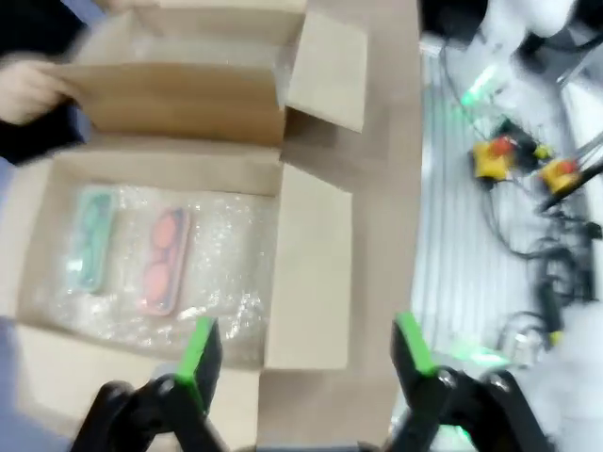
From the camera's point of view, is the spot at (182, 82) or the spot at (431, 25) farther away?
A. the spot at (182, 82) B. the spot at (431, 25)
=> B
How far back from the lens is the spot at (259, 350)?
A. 17.5 inches B. 10.6 inches
=> A
Could you tell me how far apart the spot at (570, 267) and the spot at (152, 268) really are?
A. 72.5 inches B. 145.3 inches C. 291.2 inches D. 36.2 inches
=> D
Along the viewing direction, how far away is the spot at (266, 200)?
A. 20.1 inches B. 7.8 inches C. 12.6 inches
=> A
distance from camera to the spot at (215, 185)?
A. 12.2 inches B. 18.7 inches
=> B
What's the distance from my viewpoint to the spot at (570, 267)?
A. 100.6 inches B. 51.4 inches C. 13.4 inches D. 26.3 inches
=> D
What's the range from the camera to the spot at (152, 268)?
A. 9.9 inches B. 18.4 inches
=> B
If I drew a straight line from the spot at (182, 82) to the spot at (266, 200), how long would it be?
A. 8.3 inches B. 4.5 inches
=> A
